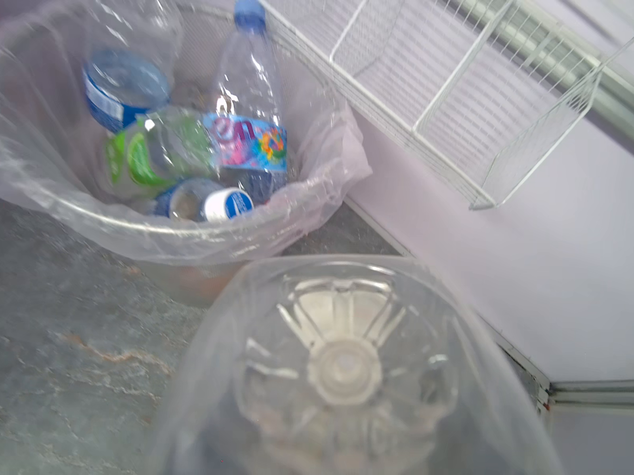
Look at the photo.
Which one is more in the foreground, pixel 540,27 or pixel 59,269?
Pixel 540,27.

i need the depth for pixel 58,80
Roughly 24.4 cm.

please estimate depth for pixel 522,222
Roughly 40.3 cm.

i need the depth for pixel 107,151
Roughly 27.1 cm.

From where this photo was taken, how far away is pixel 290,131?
Roughly 35.2 cm.

